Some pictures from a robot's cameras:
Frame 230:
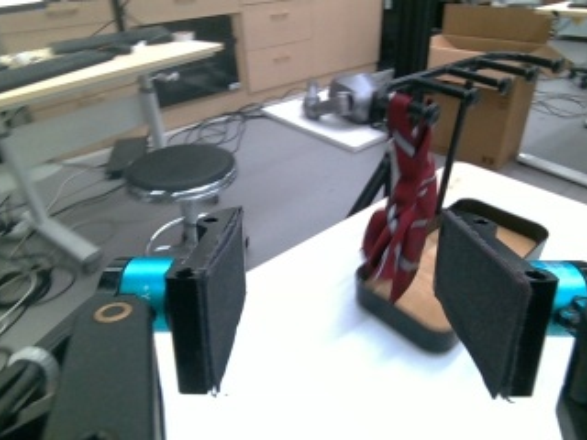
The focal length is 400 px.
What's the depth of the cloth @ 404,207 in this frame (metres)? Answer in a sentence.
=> The cloth @ 404,207 has a depth from the camera of 0.27m.
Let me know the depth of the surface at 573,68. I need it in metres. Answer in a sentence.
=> Looking through the camera, the surface at 573,68 is about 3.08m away.
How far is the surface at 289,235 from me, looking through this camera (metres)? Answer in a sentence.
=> The image puts the surface at 289,235 at a depth of 1.52m.
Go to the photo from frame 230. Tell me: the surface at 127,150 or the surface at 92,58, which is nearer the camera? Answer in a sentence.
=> Between the surface at 127,150 and the surface at 92,58, the one more in the foreground is the surface at 92,58.
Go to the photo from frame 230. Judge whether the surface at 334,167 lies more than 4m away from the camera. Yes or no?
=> no
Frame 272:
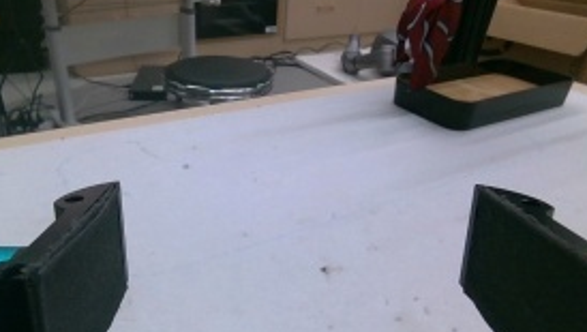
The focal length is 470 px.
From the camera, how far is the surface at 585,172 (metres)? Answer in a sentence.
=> In camera coordinates, the surface at 585,172 has a depth of 0.42m.
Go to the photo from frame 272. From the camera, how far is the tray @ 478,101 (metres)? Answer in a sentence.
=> From where the picture was taken, the tray @ 478,101 is about 0.47m away.
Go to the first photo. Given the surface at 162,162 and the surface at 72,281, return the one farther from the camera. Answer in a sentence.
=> Depth comparison of the surface at 162,162 and the surface at 72,281: the farther is the surface at 72,281.
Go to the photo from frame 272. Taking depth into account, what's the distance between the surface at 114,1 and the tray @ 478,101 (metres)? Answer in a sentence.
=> The surface at 114,1 and the tray @ 478,101 are 2.15m apart.
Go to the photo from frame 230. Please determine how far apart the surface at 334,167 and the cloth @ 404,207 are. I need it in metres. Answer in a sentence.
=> The distance of the surface at 334,167 from the cloth @ 404,207 is about 1.72m.
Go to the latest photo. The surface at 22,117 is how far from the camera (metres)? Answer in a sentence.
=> The distance between the lens and the surface at 22,117 is 1.83m.
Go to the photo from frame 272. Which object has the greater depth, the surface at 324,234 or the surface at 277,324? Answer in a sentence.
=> Comparing how far the surface at 324,234 and the surface at 277,324 are from the camera, the farther is the surface at 324,234.
